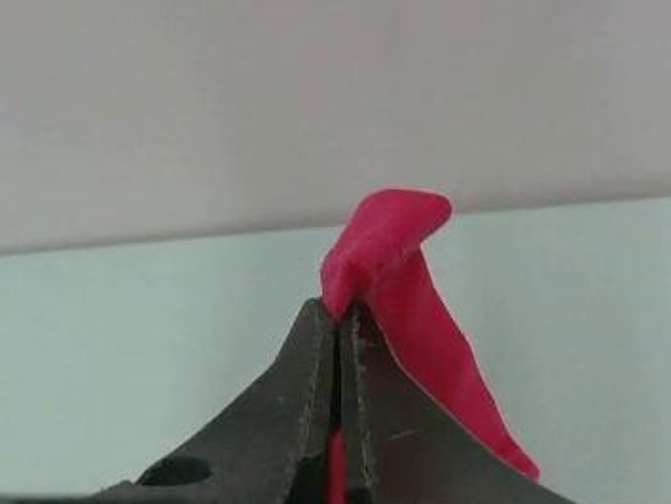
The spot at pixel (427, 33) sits 0.301 metres from the camera.
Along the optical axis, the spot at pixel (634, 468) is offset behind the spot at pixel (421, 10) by 0.096 metres.
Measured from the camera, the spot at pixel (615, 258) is 0.445 metres away.
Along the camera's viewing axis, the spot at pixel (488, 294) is 0.448 metres out.
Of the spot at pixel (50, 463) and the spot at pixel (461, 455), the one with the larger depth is the spot at pixel (50, 463).
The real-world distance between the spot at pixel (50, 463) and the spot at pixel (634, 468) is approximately 0.341 metres.
